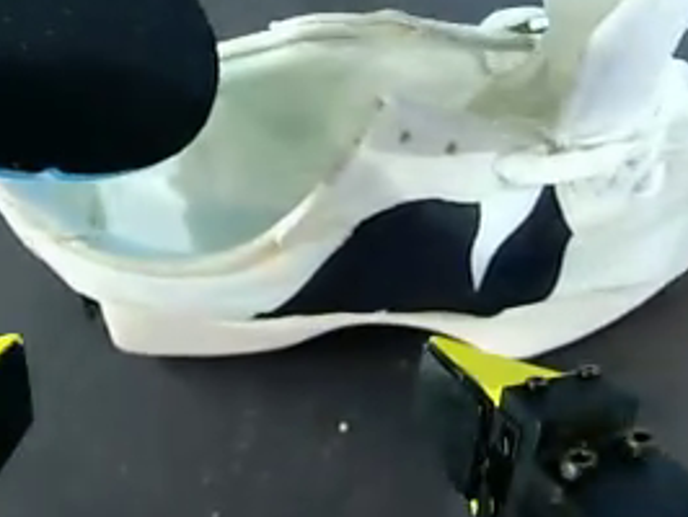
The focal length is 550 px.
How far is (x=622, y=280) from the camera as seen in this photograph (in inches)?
7.01

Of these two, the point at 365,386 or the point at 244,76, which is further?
the point at 365,386

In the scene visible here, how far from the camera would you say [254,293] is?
5.56 inches

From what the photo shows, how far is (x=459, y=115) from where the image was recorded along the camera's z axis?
0.424 ft

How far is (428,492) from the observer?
205 millimetres

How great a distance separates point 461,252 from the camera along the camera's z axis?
15.2 centimetres

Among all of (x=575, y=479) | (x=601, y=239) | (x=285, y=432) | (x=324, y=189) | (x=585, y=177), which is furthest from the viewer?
(x=285, y=432)

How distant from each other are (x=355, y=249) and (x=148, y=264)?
5.4 centimetres

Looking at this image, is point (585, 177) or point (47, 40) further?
point (585, 177)

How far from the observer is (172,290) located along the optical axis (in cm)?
14.1

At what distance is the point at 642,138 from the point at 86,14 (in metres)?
0.146

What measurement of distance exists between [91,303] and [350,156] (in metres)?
0.158

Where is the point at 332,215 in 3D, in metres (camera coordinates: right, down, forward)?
(-0.003, -0.010, 0.128)

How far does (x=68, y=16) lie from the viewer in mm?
91

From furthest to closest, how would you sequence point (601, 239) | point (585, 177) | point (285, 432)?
point (285, 432) → point (601, 239) → point (585, 177)

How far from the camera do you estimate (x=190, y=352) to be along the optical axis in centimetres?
20.9

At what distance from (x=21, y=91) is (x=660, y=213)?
0.190m

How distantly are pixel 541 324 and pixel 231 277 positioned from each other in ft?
0.384

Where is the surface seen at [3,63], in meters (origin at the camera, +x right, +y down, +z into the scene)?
(-0.061, -0.034, 0.080)

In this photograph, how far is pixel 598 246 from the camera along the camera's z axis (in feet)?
0.552

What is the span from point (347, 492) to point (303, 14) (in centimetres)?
22.7

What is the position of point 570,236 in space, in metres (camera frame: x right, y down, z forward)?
(0.072, -0.004, 0.163)

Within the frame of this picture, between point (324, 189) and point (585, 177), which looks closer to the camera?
point (324, 189)
